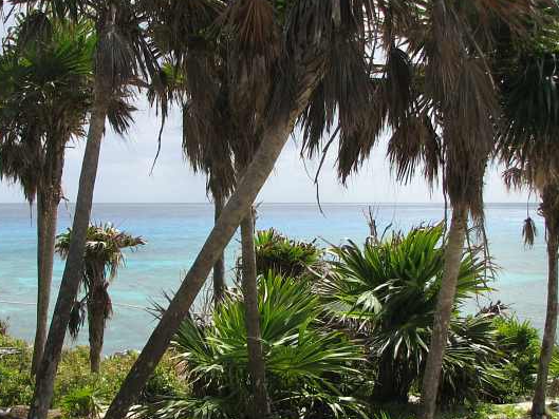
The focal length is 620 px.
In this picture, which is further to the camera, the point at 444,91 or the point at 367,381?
the point at 367,381

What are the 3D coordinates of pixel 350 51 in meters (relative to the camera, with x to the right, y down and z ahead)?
(0.62, -1.38, 5.40)

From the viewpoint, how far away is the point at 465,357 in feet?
30.5

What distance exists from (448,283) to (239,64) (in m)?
3.43

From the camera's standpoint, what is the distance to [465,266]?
31.0ft

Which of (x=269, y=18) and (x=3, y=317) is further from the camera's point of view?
(x=3, y=317)

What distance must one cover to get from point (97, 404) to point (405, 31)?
7.42 meters

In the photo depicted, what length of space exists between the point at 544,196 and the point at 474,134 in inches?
206

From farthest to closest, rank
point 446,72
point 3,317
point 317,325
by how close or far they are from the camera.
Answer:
1. point 3,317
2. point 317,325
3. point 446,72

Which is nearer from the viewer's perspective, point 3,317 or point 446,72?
point 446,72

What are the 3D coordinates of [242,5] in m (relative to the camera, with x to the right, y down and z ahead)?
(-0.35, -1.94, 5.90)

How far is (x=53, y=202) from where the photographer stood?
35.7ft

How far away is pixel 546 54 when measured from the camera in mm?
7112

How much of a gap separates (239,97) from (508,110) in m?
3.08

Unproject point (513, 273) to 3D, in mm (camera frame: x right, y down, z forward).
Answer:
(22344, 6172, 59449)

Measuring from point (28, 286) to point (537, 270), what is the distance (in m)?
48.5

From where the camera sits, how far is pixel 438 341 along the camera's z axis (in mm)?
7220

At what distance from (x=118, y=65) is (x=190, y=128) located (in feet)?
3.57

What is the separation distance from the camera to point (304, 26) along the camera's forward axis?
17.3ft

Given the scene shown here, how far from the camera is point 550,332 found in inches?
395

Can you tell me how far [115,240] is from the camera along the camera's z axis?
13498 mm

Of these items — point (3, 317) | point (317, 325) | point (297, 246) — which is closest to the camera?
point (317, 325)

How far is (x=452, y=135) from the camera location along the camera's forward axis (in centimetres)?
612
